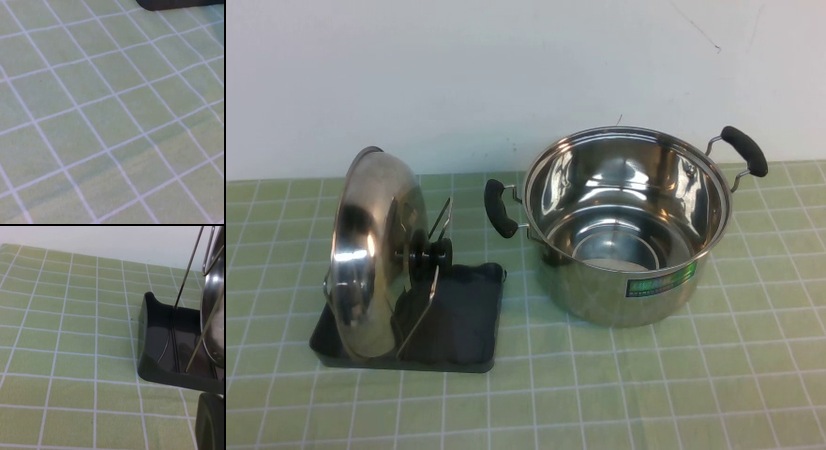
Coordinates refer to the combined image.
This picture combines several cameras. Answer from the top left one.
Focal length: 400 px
- the spot at pixel (103, 190)/the spot at pixel (12, 14) closer to camera: The spot at pixel (103, 190).
- the spot at pixel (204, 76) depth: 41 centimeters.
- the spot at pixel (133, 166) depth from viewpoint: 32 centimeters.
- est. distance the spot at pixel (12, 14) to the spot at pixel (204, 76): 20 centimeters.
